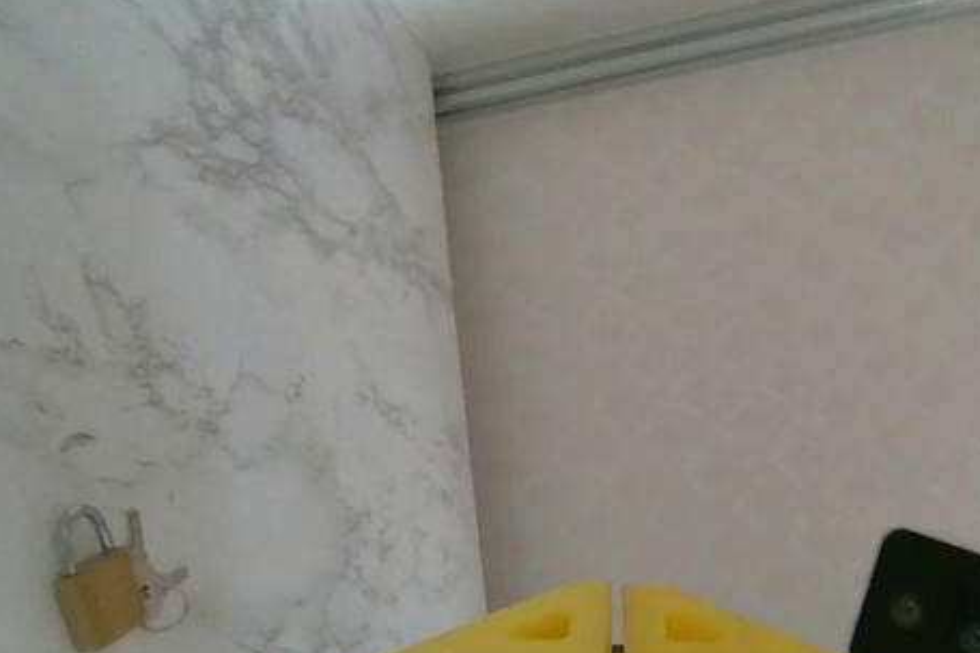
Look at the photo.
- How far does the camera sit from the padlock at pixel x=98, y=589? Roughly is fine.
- About 0.25 metres
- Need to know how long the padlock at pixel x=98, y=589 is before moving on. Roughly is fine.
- About 0.04 metres
